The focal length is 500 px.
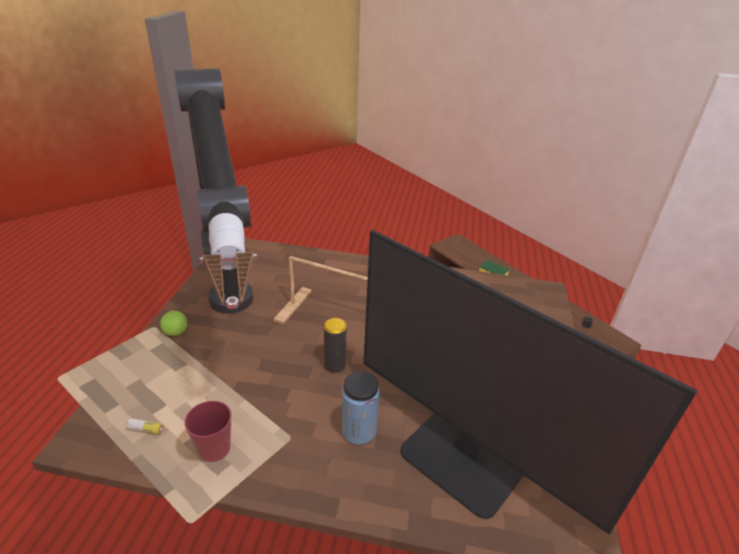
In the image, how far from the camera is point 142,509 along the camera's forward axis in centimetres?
184.3

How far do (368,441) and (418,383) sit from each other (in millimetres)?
165

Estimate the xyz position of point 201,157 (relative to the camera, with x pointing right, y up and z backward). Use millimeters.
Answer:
(-365, 261, -1098)

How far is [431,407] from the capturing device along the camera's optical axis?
1024 millimetres

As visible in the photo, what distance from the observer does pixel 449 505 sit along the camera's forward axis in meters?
0.948

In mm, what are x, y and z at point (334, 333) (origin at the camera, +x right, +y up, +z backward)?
(-78, -128, -1133)

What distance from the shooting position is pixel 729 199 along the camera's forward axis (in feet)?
7.027

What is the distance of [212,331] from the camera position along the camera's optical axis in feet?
4.311

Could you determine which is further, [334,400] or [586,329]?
[586,329]

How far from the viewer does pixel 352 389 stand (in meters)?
0.977

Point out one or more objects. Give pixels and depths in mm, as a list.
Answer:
- cup (210, 424): 1028 mm
- can (334, 344): 1153 mm
- battery (145, 426): 1040 mm
- jar (359, 407): 976 mm

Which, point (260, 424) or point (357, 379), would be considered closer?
point (357, 379)

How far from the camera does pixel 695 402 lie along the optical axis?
2379mm

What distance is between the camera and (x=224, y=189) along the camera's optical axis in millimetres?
1066

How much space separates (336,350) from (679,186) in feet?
5.904

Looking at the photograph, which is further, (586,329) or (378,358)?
(586,329)

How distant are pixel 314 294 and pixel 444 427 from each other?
22.28 inches

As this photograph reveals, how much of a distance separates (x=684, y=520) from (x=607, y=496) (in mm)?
1472
